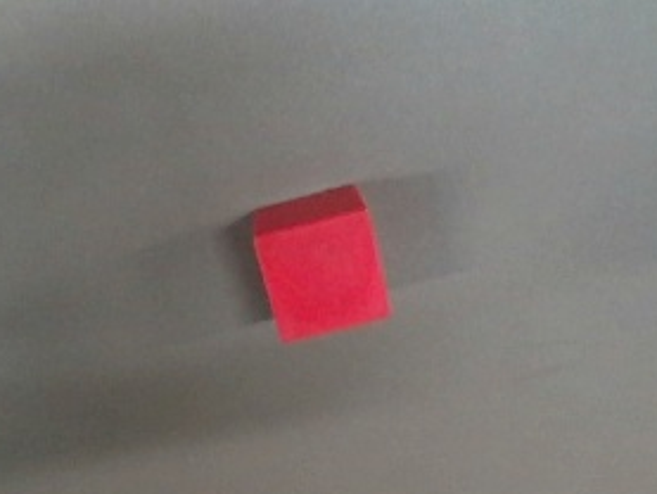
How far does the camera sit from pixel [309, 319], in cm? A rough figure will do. 28 cm, roughly.
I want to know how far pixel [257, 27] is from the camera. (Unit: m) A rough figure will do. Maybe 0.29 m.
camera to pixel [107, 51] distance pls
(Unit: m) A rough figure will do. 0.29 m.
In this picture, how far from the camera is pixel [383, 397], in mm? Pixel [383, 397] sits about 331 mm away.
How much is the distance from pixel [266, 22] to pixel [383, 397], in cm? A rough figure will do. They're about 14 cm apart.
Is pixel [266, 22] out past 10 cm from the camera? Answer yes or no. Yes.
